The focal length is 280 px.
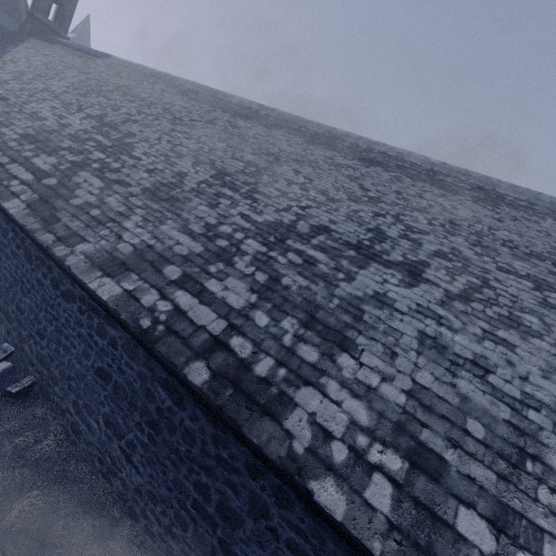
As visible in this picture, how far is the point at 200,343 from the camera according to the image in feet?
13.0

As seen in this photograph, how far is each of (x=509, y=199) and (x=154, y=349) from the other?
9204 mm

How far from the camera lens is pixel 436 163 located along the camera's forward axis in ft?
27.7

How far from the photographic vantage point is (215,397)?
137 inches

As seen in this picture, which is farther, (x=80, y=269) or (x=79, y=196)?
(x=79, y=196)

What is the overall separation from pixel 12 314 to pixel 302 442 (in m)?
6.46

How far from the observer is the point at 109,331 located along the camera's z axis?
457 centimetres

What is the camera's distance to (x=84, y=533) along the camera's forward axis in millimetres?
3797

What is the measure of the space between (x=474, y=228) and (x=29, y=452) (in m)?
9.41

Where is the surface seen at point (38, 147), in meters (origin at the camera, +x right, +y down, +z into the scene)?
(-6.55, -3.56, 7.65)

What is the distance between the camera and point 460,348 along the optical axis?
4.13m

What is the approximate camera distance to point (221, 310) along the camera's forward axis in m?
4.37

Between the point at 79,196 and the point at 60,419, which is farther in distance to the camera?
the point at 79,196

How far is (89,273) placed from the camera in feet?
15.5

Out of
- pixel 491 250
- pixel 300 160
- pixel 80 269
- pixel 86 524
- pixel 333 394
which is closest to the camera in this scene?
pixel 333 394

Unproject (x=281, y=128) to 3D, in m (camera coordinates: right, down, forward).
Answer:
(0.11, -5.48, 10.28)

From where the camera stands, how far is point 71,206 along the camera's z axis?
5966mm

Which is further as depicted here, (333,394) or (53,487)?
(53,487)

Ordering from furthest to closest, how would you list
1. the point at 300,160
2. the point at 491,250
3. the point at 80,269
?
the point at 300,160
the point at 491,250
the point at 80,269

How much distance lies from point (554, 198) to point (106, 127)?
42.8ft

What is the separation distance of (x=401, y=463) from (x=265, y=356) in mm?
1987

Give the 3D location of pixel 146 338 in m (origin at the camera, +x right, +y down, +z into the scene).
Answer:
(-1.86, 0.85, 3.96)

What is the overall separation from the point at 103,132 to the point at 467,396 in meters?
11.1
